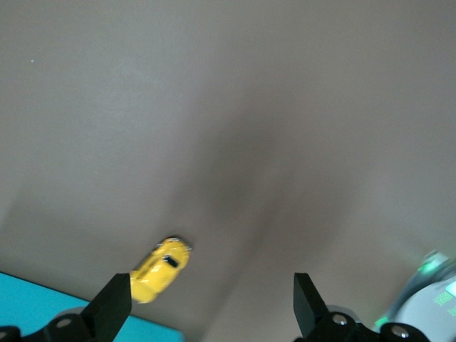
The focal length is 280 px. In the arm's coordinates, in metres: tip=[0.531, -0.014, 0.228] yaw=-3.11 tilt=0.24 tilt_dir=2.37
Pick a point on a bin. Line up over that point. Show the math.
Bin: at (43, 308)
Going straight down, the gripper lands at: (194, 177)
Gap right in the picture ~ -0.199 m
Gap up in the picture ~ -0.144 m
Picture right, in the arm's axes = (cos(yaw), sin(yaw)) = (cos(-3.11), sin(-3.11)) = (-1.000, -0.032)
Picture up, in the arm's axes = (-sin(yaw), cos(yaw)) = (0.032, -1.000)
Move = gap right * picture right + gap up * picture up = -0.199 * (-1.000, -0.032) + (-0.144) * (0.032, -1.000) = (0.194, 0.150) m
Target = tip + move = (0.531, -0.014) + (0.194, 0.150) = (0.725, 0.136) m
Length of the move = sqrt(0.194**2 + 0.150**2) = 0.245 m
Lined up to begin with (within 0.02 m)? 0.245 >= 0.02, so no
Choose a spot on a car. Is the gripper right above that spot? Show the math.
Car: at (162, 267)
Going straight down, the gripper lands at: (194, 177)
Gap right in the picture ~ -0.052 m
Gap up in the picture ~ -0.116 m
Picture right, in the arm's axes = (cos(yaw), sin(yaw)) = (cos(-3.11), sin(-3.11)) = (-1.000, -0.032)
Picture up, in the arm's axes = (-sin(yaw), cos(yaw)) = (0.032, -1.000)
Move = gap right * picture right + gap up * picture up = -0.052 * (-1.000, -0.032) + (-0.116) * (0.032, -1.000) = (0.048, 0.118) m
Target = tip + move = (0.531, -0.014) + (0.048, 0.118) = (0.579, 0.104) m
Length of the move = sqrt(0.048**2 + 0.118**2) = 0.127 m
Lined up (within 0.02 m)? 0.127 >= 0.02, so no
